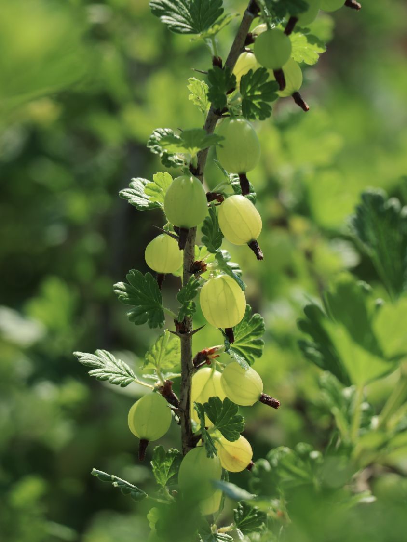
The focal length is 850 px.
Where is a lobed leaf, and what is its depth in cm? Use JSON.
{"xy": [189, 141], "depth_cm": 25.6}
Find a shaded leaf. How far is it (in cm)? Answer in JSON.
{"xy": [107, 367], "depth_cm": 28.1}
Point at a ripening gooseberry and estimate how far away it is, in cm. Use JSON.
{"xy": [238, 146], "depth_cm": 25.9}
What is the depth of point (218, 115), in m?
0.270
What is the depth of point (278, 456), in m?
0.281
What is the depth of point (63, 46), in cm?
39.9
